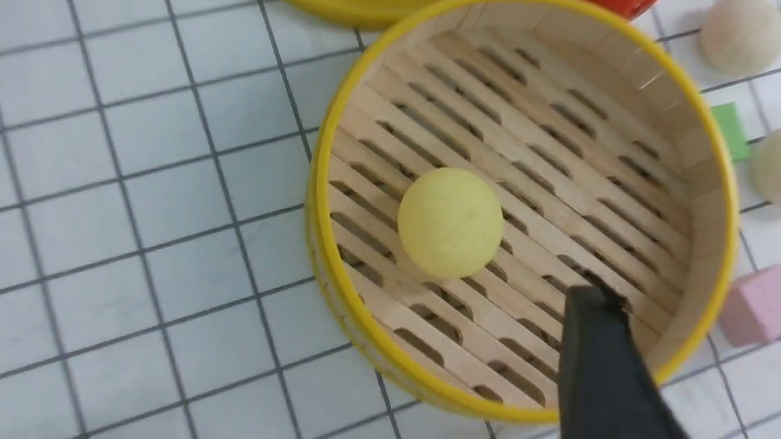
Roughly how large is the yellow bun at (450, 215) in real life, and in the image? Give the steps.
Real size: about 5.6 cm
Endpoints: (446, 281), (453, 168)
Apparent size = sqrt((453 - 446)^2 + (281 - 168)^2) = 113 px
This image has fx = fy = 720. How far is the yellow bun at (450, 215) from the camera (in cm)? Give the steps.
Distance from the camera = focal length * real size / apparent size = 720 * 5.6 / 113 = 35.7 cm
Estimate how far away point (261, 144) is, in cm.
40.4
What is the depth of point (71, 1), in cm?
39.7
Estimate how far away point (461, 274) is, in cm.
36.1
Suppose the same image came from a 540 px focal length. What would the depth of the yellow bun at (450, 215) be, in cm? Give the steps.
Distance from the camera = focal length * real size / apparent size = 540 * 5.6 / 113 = 26.8 cm
